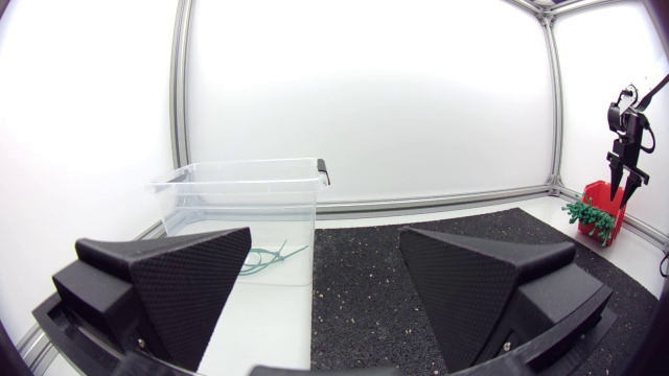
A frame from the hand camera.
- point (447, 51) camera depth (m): 0.564
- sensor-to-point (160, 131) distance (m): 0.489
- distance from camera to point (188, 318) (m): 0.062
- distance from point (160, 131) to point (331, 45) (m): 0.492
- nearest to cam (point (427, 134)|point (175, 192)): point (175, 192)
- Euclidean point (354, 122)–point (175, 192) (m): 0.451
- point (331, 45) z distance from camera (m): 0.556
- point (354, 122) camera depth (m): 0.600
